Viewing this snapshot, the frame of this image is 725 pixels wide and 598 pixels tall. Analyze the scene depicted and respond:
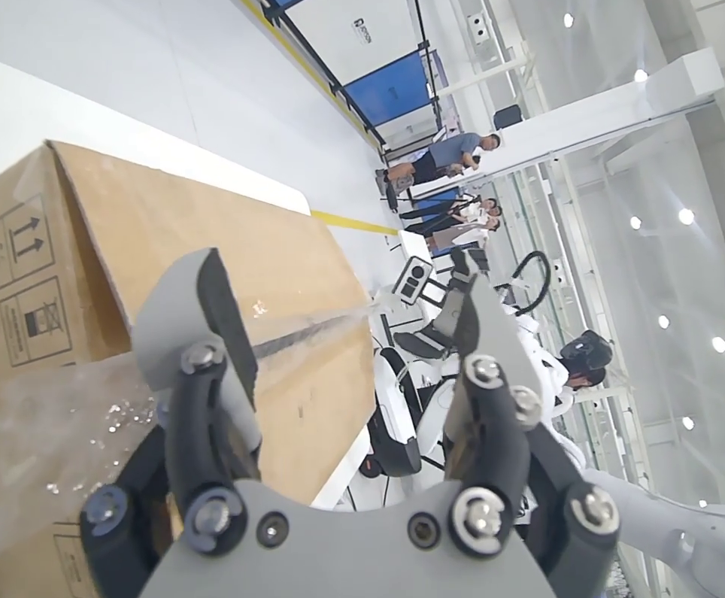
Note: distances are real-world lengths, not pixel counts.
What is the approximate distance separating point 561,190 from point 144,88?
19.416 ft

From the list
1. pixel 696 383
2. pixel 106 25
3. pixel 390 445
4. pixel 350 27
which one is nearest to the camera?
pixel 106 25

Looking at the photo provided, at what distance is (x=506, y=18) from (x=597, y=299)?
4430 millimetres

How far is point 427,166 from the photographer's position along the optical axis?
4.493 m

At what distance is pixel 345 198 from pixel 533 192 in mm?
3853

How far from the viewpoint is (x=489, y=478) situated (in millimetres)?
69

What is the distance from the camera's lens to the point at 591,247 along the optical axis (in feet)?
17.726

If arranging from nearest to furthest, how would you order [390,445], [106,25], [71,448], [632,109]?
[71,448] → [106,25] → [390,445] → [632,109]

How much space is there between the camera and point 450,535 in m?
0.061

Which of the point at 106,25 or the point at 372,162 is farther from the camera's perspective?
the point at 372,162

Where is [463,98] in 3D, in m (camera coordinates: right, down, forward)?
(1.550, -3.060, 5.330)

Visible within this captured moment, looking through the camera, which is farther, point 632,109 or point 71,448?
point 632,109

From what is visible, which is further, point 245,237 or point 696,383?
point 696,383

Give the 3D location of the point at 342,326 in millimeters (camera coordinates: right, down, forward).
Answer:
(-19, 27, 363)

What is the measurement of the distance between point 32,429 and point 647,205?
6.680 m

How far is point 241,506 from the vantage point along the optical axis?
0.062 metres

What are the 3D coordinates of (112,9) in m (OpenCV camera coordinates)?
(-0.933, -1.074, 1.176)

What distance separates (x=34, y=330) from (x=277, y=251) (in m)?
0.161

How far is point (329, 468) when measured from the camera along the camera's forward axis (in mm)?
296

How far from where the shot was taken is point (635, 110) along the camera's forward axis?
12.889ft

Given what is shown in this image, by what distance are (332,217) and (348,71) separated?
1.842 m

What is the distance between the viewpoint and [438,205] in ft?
16.236

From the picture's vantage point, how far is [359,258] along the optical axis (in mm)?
3277
